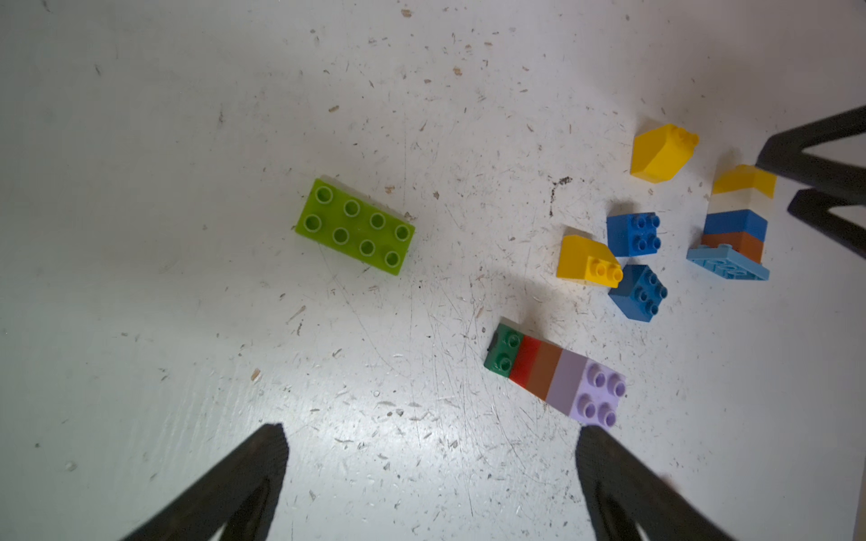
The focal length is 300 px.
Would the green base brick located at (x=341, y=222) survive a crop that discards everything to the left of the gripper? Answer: No
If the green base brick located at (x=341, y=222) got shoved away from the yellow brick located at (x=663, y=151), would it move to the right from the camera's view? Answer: No
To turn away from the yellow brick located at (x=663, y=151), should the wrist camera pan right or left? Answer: Left
